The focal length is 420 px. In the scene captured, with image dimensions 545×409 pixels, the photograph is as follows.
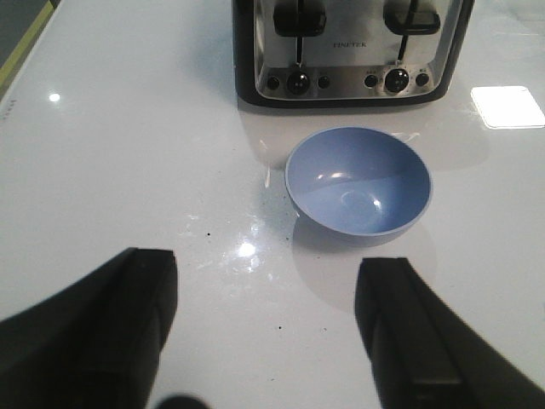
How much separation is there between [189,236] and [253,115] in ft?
0.62

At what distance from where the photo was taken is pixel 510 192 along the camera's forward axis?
439 mm

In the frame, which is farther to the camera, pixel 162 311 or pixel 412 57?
pixel 412 57

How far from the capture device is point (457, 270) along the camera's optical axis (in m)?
0.38

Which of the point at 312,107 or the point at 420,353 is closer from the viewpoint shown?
the point at 420,353

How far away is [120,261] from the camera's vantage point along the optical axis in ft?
0.34

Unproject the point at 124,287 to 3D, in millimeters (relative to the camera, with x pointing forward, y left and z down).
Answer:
(95, 34, 23)

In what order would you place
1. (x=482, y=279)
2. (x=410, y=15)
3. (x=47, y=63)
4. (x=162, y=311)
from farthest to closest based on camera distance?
1. (x=47, y=63)
2. (x=410, y=15)
3. (x=482, y=279)
4. (x=162, y=311)

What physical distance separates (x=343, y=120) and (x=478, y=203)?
0.591 ft

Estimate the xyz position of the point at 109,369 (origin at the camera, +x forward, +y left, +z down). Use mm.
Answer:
(74, 29, 32)

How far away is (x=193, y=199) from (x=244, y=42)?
0.18 meters

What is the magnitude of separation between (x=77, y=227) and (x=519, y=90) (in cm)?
55.6

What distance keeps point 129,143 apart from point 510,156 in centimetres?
43.6

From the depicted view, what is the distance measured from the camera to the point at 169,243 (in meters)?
0.41

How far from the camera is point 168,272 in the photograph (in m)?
0.10

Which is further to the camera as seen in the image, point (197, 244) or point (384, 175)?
point (384, 175)

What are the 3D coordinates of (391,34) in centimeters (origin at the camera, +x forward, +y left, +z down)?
(44.9, -12.6, -16.1)

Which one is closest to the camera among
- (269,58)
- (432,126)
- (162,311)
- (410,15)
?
(162,311)

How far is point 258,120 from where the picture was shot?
51.9 cm

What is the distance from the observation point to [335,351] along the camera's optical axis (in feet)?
1.10

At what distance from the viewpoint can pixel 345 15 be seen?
1.423ft

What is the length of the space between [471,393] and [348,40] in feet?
1.43

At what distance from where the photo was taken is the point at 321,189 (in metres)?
0.43
